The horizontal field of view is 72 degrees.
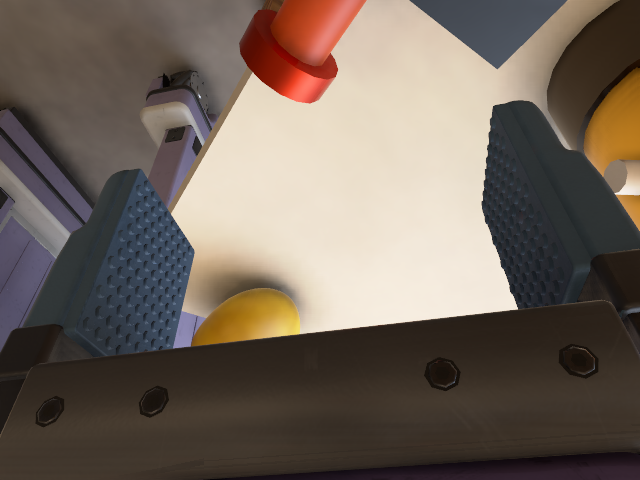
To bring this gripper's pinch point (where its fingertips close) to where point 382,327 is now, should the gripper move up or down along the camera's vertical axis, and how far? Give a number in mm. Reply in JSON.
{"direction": "down", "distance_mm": 29}

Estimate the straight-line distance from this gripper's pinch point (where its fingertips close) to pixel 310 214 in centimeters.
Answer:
24.0

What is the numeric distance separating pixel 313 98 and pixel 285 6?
38mm

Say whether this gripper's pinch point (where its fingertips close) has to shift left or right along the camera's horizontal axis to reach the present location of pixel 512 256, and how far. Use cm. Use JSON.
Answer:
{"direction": "right", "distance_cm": 4.8}

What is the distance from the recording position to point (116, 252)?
0.349 ft

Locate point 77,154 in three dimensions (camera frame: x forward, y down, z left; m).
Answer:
(1.213, -0.236, 0.670)

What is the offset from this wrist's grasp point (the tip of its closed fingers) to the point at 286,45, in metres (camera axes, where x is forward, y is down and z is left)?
(0.053, -0.066, 0.014)

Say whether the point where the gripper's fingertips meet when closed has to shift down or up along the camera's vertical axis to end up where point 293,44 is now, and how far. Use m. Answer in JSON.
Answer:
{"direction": "up", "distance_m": 0.066}

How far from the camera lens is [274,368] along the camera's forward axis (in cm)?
6.7

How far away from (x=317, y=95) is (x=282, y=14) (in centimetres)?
3.6

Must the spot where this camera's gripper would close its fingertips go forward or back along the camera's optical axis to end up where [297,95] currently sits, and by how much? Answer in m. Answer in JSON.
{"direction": "forward", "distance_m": 0.062}

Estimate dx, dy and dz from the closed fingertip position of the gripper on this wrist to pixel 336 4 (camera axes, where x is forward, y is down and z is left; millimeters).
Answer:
(40, -76, -6)

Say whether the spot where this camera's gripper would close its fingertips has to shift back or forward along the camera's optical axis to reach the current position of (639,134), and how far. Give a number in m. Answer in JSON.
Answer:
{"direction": "forward", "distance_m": 0.079}

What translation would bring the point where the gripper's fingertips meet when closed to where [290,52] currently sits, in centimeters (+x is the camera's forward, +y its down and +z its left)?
(5.4, -6.4, 1.3)

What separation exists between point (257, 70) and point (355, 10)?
0.153ft

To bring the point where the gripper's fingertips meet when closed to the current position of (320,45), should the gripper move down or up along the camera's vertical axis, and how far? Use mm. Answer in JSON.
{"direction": "up", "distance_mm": 66}

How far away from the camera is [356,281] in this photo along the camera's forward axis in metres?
0.444

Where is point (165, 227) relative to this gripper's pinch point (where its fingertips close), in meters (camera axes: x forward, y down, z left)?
(0.001, 0.011, 0.047)

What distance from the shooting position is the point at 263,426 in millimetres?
61

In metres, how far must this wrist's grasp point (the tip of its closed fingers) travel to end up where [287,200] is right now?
0.230
